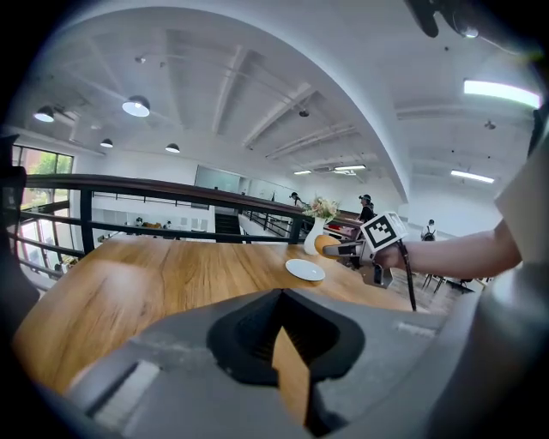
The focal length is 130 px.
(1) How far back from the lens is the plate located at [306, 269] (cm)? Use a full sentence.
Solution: The z-distance from the camera to the plate located at [306, 269] is 47.8cm.
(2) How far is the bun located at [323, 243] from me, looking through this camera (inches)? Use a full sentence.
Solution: The depth of the bun located at [323, 243] is 14.0in.
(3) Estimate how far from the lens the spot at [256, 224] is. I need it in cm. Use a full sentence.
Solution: The camera is separated from the spot at [256, 224] by 432.0cm.
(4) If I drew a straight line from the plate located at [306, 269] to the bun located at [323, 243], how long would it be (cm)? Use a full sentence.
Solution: The vector from the plate located at [306, 269] to the bun located at [323, 243] has a length of 17.4cm.
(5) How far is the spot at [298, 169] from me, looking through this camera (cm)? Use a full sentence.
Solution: The camera is separated from the spot at [298, 169] by 556.4cm.
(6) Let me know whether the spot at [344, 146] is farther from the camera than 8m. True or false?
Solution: false
